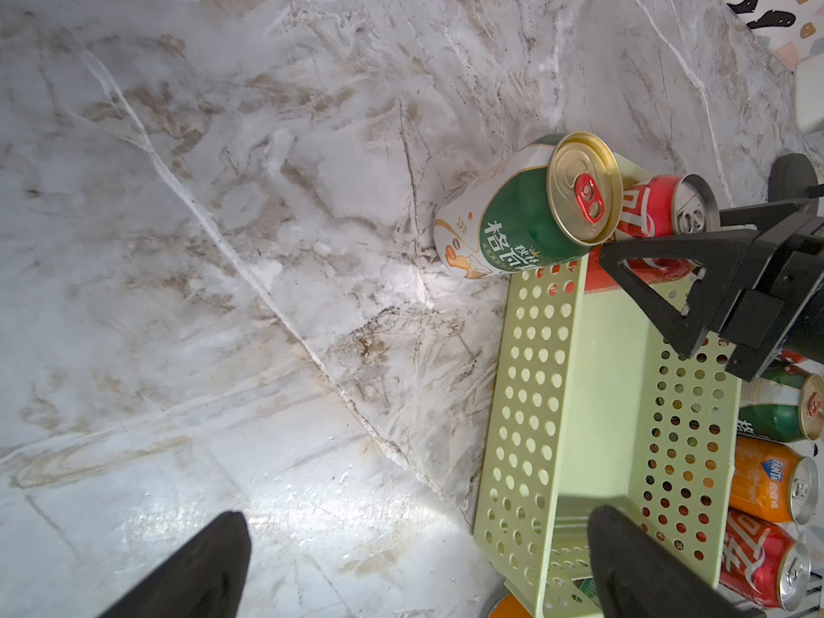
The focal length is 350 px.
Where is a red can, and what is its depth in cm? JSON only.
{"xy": [766, 561], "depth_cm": 28.9}
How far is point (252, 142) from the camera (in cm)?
21.5
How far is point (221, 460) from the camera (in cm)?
21.2
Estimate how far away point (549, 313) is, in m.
0.247
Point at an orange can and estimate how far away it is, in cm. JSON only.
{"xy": [774, 487], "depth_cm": 29.0}
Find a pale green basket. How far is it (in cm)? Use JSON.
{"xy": [613, 419], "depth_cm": 35.5}
